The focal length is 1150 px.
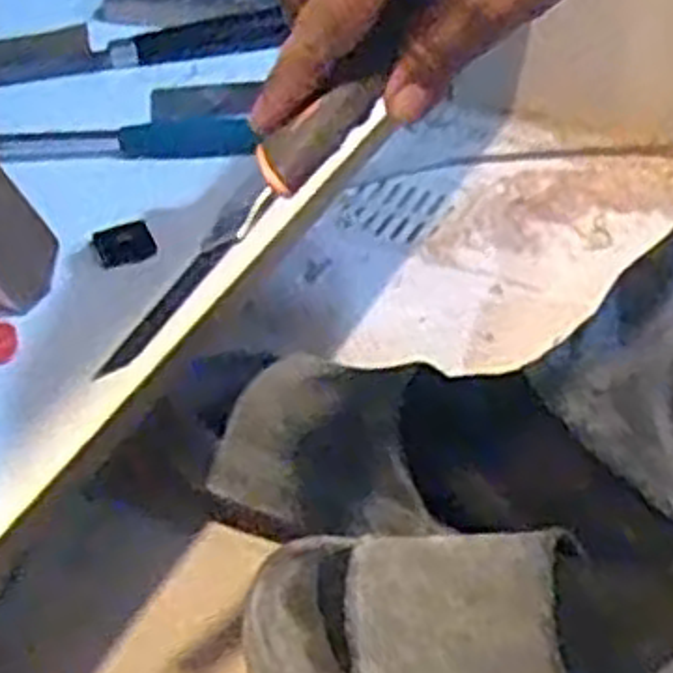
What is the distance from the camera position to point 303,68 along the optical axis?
1.342 feet

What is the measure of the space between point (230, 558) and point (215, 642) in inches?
2.03

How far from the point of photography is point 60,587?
63.7 centimetres

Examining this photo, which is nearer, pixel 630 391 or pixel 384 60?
pixel 384 60

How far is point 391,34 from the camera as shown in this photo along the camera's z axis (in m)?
0.406

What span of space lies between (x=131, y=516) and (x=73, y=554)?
0.039 metres

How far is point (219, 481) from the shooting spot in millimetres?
648

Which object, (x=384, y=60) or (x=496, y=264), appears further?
(x=496, y=264)

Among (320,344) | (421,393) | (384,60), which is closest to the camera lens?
(384,60)

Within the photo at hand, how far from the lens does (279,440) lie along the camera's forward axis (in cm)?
62.1

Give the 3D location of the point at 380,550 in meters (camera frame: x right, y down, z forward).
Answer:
(0.020, 0.101, 0.557)

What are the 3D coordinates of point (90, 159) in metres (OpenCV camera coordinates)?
(-0.148, -0.106, 0.678)

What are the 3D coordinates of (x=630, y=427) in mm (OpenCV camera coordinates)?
(141, 43, 575)

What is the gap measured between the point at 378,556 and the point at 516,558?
0.066 m

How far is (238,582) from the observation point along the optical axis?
0.639 metres

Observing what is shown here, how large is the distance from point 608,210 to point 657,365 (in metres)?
0.380

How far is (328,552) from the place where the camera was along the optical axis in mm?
591

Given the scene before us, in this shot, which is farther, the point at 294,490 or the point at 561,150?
the point at 561,150

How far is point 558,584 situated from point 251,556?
0.199 meters

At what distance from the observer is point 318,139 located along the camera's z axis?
417 mm

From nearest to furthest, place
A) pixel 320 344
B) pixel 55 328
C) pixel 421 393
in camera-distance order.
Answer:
pixel 55 328, pixel 421 393, pixel 320 344

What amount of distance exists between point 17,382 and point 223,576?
0.178m

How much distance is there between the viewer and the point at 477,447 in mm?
603
